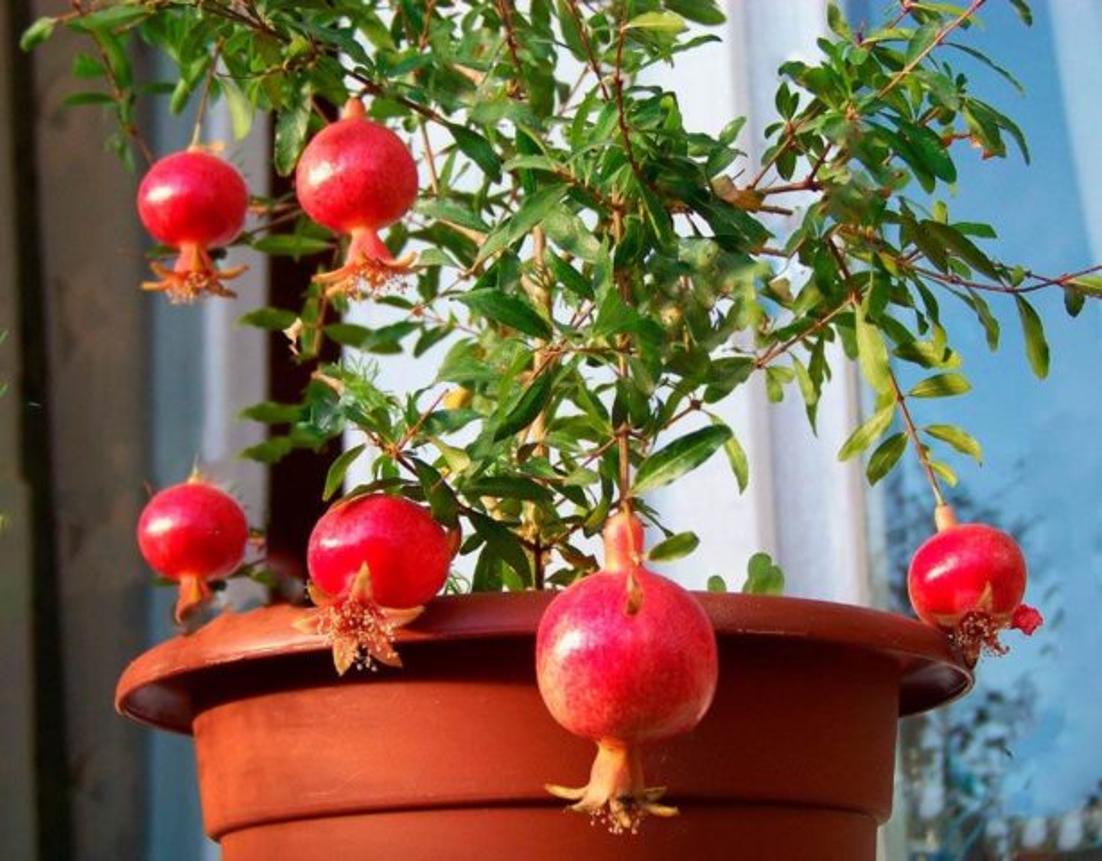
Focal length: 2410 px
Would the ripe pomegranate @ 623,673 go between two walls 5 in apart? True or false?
true
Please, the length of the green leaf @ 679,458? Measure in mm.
approx. 35 mm
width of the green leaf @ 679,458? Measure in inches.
approx. 0.4 in
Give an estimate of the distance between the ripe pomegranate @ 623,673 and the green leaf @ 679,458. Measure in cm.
approx. 11.7 cm
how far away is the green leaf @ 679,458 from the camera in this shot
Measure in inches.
approx. 30.2 in
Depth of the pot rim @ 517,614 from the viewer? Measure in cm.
approx. 75.3 cm
